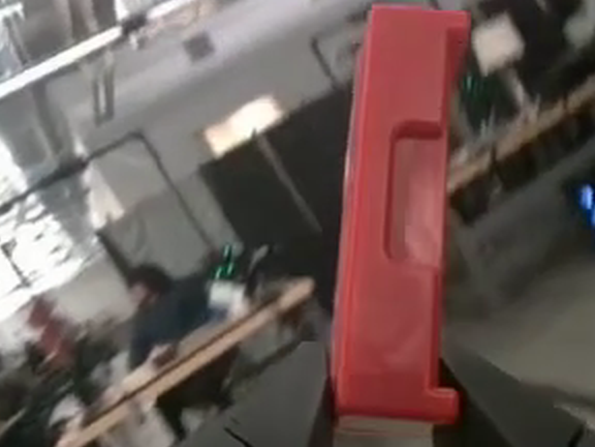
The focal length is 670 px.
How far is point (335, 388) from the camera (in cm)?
8.8
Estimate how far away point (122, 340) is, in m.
3.288
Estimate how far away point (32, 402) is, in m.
3.311
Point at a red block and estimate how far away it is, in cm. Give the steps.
Position in the image: (393, 218)
Edges: (394, 418), (403, 6)
Size in the image = sqrt((403 - 394)^2 + (418 - 6)^2) = 412 px
Real size ≈ 5.8 cm
Depth = focal length * real size / size in the image = 670 * 5.8 / 412 = 9.4 cm
